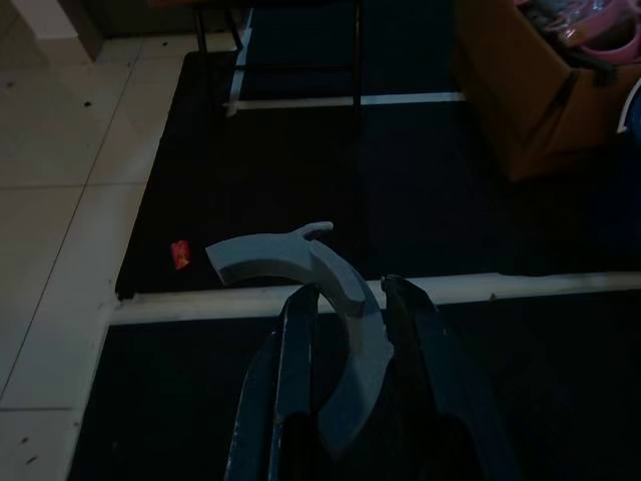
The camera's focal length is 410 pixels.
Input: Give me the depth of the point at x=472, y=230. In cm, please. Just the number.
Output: 86.8
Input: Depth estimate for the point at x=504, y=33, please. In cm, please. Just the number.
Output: 80.6
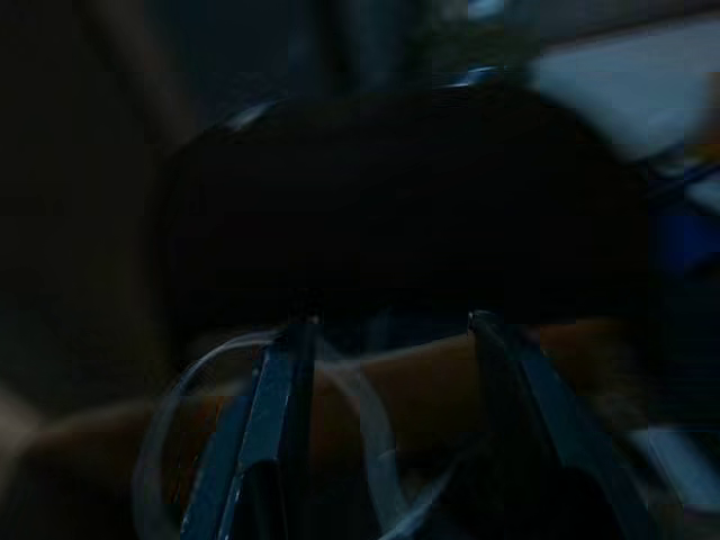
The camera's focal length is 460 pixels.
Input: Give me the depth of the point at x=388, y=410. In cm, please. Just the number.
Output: 33.4
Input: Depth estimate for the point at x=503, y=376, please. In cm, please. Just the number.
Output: 8.6
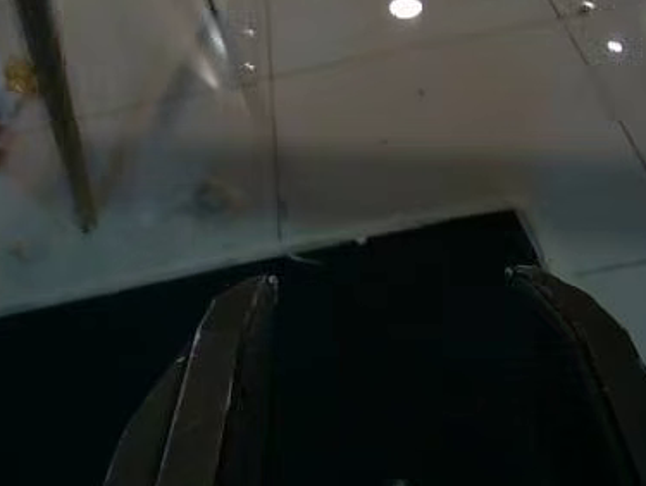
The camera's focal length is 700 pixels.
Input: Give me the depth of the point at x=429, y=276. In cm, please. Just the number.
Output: 92.8
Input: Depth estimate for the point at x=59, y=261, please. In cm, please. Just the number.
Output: 107.5
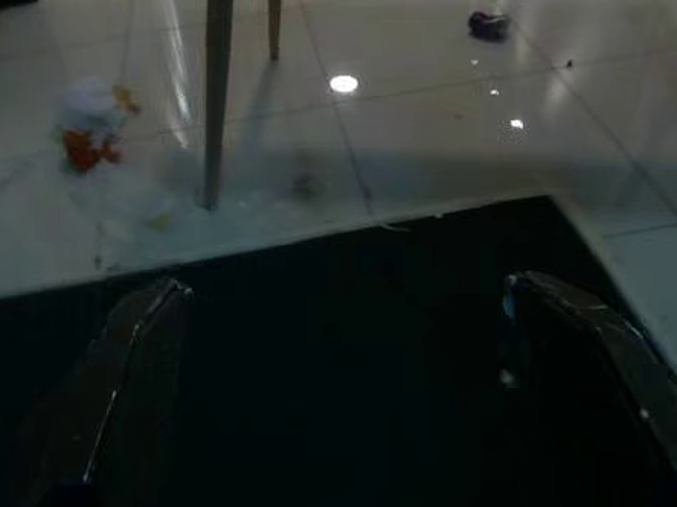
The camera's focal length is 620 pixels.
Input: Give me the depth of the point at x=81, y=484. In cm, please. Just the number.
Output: 6.5
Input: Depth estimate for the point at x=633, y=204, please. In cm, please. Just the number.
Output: 116.5
